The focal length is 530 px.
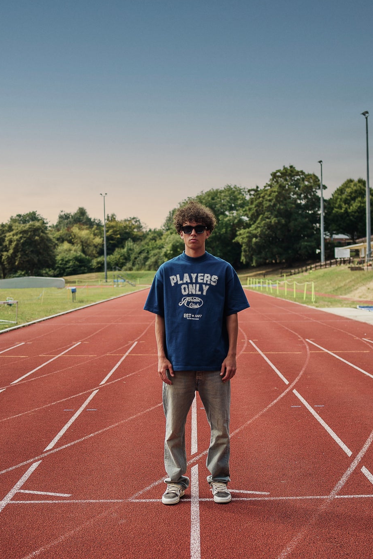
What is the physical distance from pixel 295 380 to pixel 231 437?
362cm

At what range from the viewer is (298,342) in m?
14.5

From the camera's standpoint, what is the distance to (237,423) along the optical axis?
6.75m

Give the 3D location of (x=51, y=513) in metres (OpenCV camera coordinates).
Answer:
(-1.09, 1.89, 4.18)

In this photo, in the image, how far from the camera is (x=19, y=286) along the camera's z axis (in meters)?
69.0

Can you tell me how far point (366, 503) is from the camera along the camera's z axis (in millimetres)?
4281

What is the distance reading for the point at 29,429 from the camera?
21.7 feet

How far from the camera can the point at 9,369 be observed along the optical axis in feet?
35.8

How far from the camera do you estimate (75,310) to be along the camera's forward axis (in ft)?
89.0

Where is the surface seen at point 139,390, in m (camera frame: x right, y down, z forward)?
(-0.78, 1.86, 8.73)

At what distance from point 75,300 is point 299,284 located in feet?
67.1

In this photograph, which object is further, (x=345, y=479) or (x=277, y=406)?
(x=277, y=406)

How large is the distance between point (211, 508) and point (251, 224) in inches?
2956

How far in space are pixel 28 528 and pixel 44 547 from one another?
13.6 inches

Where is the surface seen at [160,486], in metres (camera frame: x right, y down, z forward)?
(-0.24, 1.88, 4.70)

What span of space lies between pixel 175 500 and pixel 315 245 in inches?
2809

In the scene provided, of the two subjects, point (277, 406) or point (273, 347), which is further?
point (273, 347)

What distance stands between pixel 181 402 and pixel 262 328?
14124mm

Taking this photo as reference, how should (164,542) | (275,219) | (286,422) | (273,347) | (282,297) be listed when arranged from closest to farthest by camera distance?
(164,542), (286,422), (273,347), (282,297), (275,219)

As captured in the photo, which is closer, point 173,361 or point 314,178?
point 173,361

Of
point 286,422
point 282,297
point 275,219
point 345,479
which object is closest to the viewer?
point 345,479

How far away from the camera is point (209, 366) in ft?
13.3

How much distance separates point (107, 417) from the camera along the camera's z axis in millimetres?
7071
